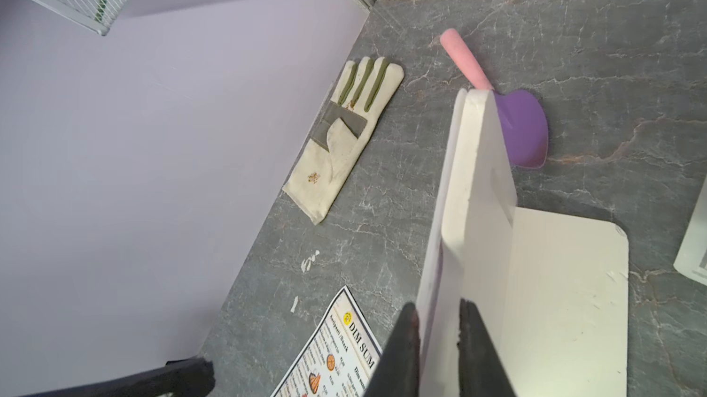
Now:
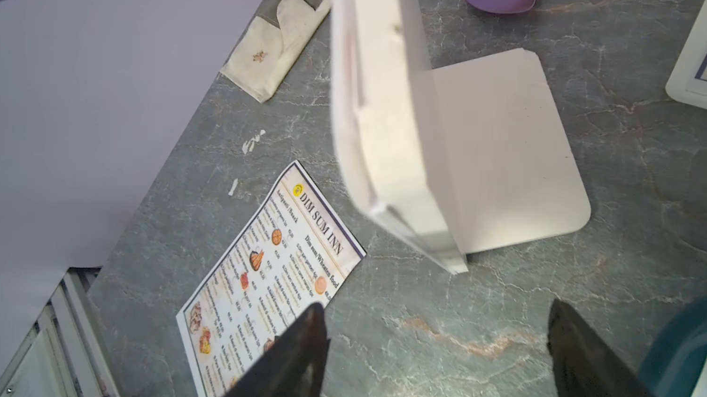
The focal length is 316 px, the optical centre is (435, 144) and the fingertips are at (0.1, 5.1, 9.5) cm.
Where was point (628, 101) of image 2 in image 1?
[641, 268]
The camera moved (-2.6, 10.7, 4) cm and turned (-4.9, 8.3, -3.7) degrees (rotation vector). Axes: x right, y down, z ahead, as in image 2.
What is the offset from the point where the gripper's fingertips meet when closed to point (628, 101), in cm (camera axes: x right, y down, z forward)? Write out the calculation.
Match in image 1: (641, 268)
Lens distortion: small, but non-square pixels can throw off triangulation
Estimated depth ~ 23.3 cm
Right of the camera ~ 14.3 cm
Down from the camera ~ -2.9 cm
Offset = (right, down, depth) - fingertips = (14.3, -2.9, 23.3) - (0.1, 5.1, 9.5) = (14.2, -8.0, 13.8) cm
If I closed now, would that point be between the fingertips? no
